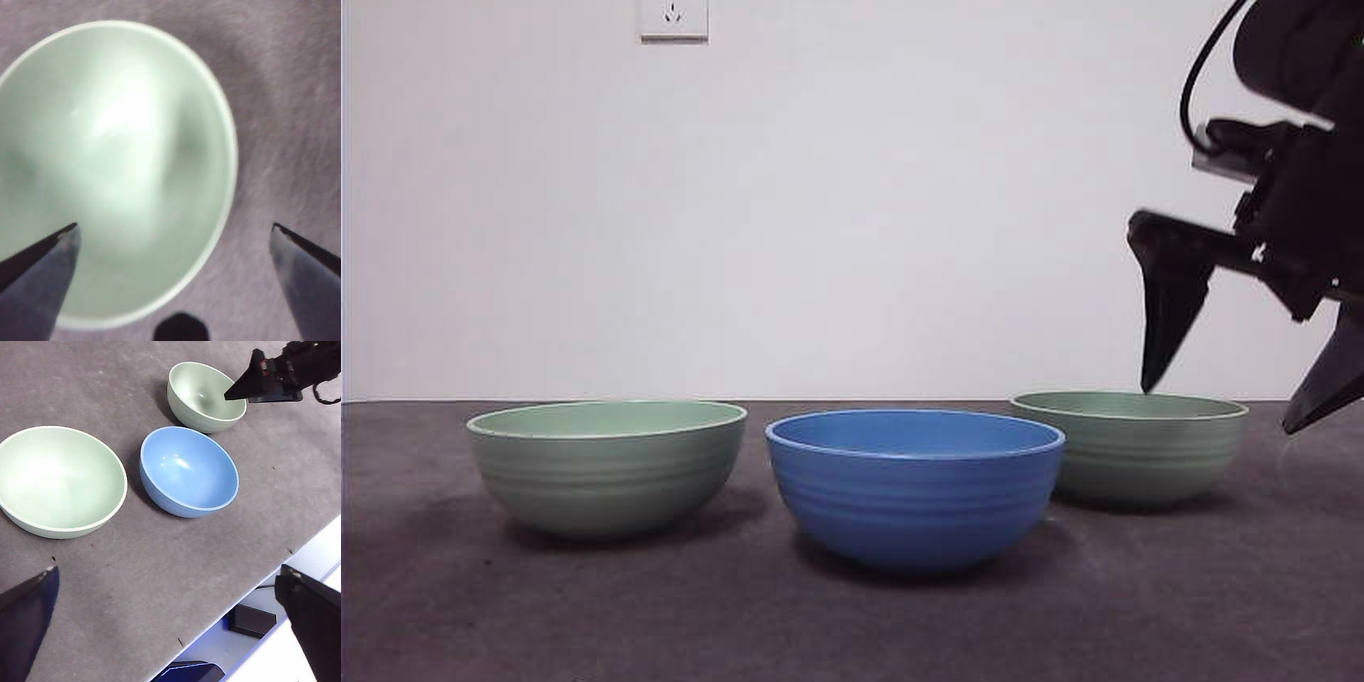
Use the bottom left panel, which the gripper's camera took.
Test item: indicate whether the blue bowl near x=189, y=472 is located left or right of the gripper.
It's right for the blue bowl near x=189, y=472.
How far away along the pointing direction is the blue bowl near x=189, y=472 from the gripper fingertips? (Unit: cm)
I'd say 35.5 cm.
